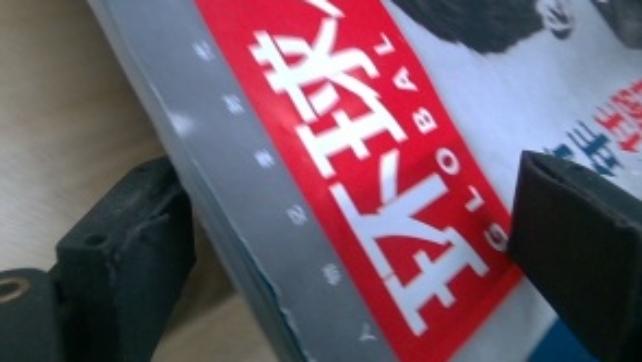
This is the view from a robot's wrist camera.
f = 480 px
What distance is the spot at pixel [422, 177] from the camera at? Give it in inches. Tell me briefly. Looks like 4.2 inches.
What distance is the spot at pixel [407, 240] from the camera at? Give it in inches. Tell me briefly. Looks like 3.9 inches.
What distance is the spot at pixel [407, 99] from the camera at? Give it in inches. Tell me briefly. Looks like 4.4 inches.
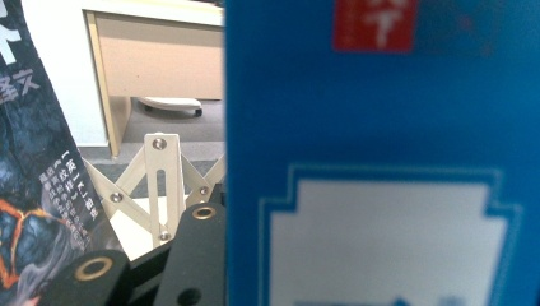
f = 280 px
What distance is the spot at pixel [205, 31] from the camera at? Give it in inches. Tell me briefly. Looks like 49.0 inches.
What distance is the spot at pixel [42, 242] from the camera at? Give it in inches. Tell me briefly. Looks like 6.0 inches.
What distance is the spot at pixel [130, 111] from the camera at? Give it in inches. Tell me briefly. Looks like 72.0 inches.
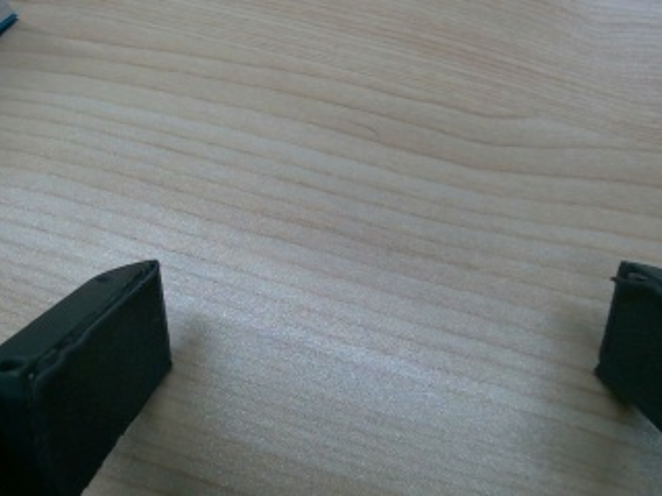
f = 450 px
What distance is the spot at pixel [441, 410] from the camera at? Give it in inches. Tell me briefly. Looks like 3.6 inches.
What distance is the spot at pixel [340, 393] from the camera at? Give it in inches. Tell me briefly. Looks like 3.7 inches.
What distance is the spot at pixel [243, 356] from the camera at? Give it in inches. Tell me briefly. Looks like 3.8 inches.
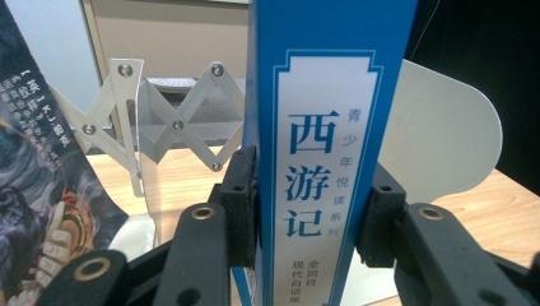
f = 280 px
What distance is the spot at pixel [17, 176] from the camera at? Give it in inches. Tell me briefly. Looks like 6.4 inches.
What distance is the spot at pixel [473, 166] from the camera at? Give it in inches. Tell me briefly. Looks like 7.1 inches.
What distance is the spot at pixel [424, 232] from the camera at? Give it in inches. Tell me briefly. Looks like 2.5 inches.
